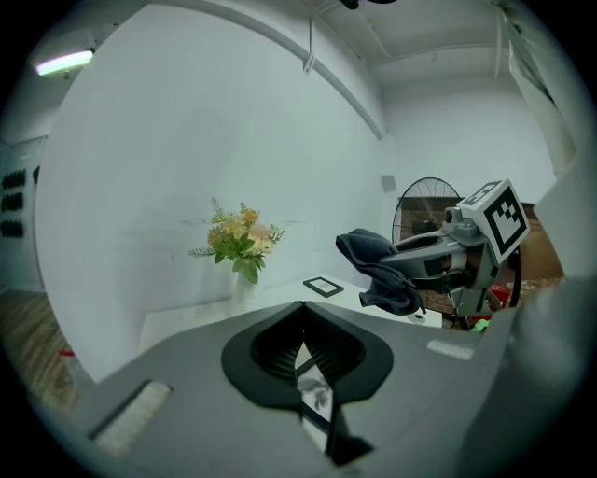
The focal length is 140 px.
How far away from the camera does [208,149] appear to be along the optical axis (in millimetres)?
364

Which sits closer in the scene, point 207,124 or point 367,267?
point 367,267

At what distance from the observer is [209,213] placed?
1.313 ft

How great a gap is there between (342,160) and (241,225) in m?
0.87

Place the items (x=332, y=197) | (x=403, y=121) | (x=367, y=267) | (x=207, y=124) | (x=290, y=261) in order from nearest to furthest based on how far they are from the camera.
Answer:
1. (x=367, y=267)
2. (x=207, y=124)
3. (x=290, y=261)
4. (x=332, y=197)
5. (x=403, y=121)

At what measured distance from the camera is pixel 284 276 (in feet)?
2.04

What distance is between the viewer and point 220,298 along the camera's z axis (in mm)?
436

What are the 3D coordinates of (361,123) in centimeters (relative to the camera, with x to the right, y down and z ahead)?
(56.7, -105.1, 103.5)

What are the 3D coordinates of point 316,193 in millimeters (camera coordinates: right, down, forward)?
(86, -226, 711)

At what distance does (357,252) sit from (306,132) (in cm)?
71.3

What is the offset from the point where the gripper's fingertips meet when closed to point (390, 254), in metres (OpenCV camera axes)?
(0.105, -0.032, 0.048)

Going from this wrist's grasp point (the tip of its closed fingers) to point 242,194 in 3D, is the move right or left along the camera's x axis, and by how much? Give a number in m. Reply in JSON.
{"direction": "left", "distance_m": 0.210}

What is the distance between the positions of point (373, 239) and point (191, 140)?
0.55 metres

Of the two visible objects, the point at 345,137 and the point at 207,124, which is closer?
the point at 207,124

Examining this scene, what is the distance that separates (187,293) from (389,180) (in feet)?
6.34

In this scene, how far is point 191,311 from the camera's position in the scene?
347 millimetres

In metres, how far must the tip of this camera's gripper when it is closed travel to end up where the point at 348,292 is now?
0.54

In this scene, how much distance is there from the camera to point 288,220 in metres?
0.61

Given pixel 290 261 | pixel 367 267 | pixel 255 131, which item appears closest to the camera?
pixel 367 267

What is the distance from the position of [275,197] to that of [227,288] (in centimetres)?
39.2

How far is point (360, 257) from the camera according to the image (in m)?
0.17

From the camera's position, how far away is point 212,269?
1.371 ft

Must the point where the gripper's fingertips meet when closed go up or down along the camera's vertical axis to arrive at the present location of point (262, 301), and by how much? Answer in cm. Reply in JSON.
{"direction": "down", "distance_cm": 10.9}

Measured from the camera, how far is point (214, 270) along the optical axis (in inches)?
16.61

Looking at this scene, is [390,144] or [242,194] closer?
[242,194]

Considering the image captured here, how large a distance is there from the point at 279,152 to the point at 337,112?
0.67 m

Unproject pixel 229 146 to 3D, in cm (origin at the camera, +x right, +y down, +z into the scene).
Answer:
(-24.2, -31.4, 40.7)
